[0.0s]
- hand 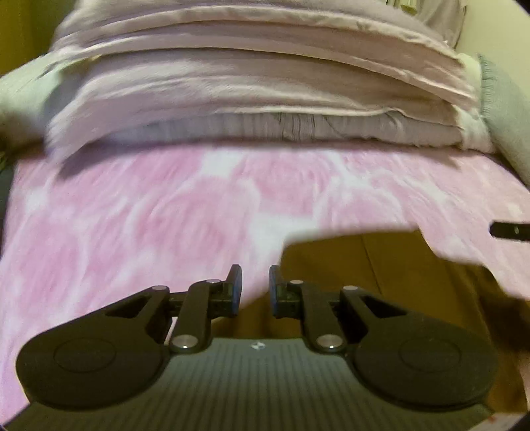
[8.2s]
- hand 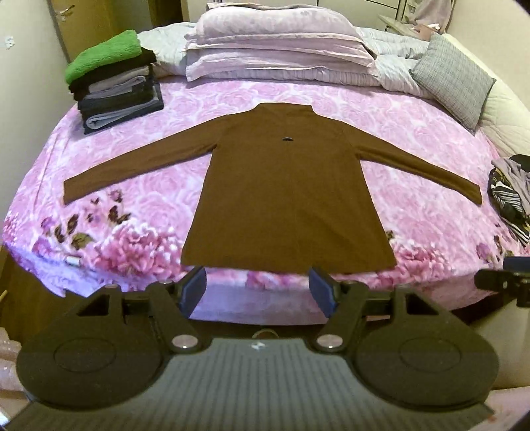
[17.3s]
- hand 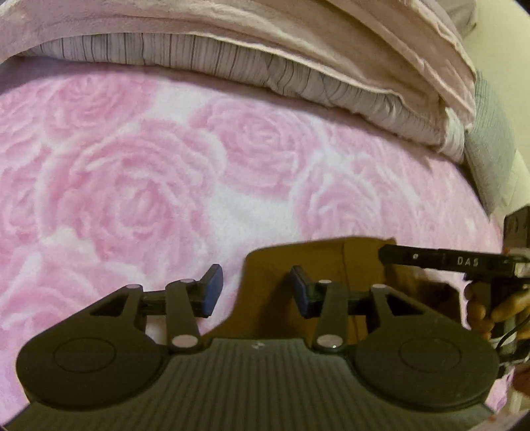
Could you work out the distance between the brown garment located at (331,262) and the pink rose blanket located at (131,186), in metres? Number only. 0.141
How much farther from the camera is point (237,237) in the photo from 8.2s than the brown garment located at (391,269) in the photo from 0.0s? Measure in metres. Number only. 0.276
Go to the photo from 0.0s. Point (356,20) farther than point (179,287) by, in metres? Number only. 0.054
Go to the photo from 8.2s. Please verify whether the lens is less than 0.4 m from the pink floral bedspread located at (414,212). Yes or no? no
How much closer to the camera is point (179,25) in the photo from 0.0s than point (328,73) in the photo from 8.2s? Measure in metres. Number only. 0.568
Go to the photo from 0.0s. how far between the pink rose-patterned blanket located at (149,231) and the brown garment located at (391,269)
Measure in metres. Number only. 0.227
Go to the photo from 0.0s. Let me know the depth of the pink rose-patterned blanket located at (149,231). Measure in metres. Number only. 0.212
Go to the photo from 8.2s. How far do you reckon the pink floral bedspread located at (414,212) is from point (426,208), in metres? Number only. 0.050
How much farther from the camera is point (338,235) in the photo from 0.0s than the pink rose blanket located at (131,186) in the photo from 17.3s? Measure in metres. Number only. 0.099
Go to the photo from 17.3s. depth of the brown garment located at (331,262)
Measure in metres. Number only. 0.169
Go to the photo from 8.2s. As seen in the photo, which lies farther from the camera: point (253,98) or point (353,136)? point (253,98)
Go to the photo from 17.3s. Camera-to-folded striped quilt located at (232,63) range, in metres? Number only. 0.205
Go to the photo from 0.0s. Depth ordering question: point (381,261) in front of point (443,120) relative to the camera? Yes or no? yes
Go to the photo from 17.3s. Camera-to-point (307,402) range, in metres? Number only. 0.041
